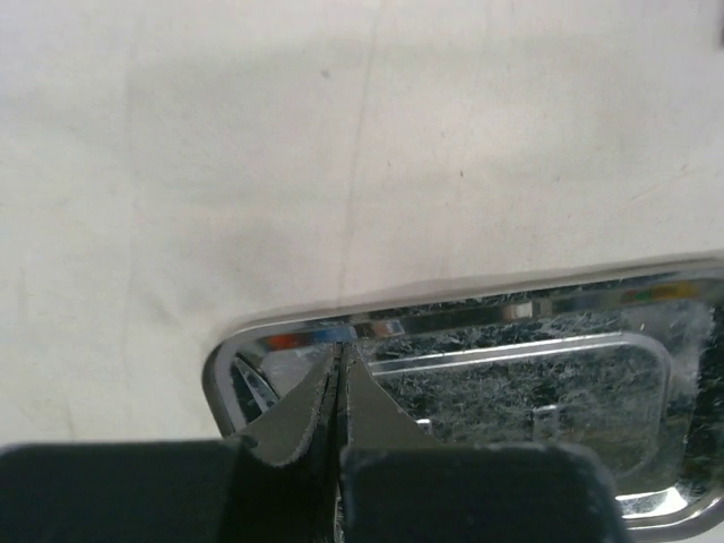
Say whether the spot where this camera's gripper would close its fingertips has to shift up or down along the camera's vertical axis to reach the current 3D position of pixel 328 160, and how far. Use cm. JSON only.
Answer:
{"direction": "up", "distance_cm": 6.6}

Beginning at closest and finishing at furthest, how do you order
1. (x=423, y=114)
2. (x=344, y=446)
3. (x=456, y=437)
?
1. (x=344, y=446)
2. (x=423, y=114)
3. (x=456, y=437)

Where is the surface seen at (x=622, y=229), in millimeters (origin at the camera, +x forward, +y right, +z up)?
(170, 98, 18)

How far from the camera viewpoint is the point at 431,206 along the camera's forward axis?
168mm

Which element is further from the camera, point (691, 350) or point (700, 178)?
point (691, 350)

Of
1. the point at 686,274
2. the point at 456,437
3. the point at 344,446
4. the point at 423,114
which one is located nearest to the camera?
the point at 344,446

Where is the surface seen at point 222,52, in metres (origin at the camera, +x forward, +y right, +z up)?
(0.146, -0.049, 0.075)

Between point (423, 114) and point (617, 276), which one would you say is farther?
point (617, 276)

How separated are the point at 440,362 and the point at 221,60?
0.147 meters

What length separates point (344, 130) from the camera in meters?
0.156

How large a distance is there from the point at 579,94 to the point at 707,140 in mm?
51

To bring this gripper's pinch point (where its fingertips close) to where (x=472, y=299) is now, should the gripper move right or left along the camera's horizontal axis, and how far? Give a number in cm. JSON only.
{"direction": "right", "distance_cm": 5.1}

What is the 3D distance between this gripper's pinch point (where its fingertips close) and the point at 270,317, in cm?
5.4

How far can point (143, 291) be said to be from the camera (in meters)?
0.186

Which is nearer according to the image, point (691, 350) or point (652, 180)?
point (652, 180)

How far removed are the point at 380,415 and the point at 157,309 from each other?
141 mm

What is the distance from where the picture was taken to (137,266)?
0.181 metres

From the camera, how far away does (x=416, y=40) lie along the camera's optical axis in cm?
14.4

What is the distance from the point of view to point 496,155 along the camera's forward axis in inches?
6.26

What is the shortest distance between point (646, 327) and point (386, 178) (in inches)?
5.09

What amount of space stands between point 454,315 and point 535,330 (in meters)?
0.037

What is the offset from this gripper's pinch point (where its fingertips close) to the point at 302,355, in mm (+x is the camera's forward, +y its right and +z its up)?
(49, -22, -12)

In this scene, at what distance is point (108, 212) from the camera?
0.562 feet

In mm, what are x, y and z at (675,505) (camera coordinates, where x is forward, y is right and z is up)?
(231, 162, -122)

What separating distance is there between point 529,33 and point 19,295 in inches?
8.92

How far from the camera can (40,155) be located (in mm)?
163

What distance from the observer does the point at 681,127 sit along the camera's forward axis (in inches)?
6.04
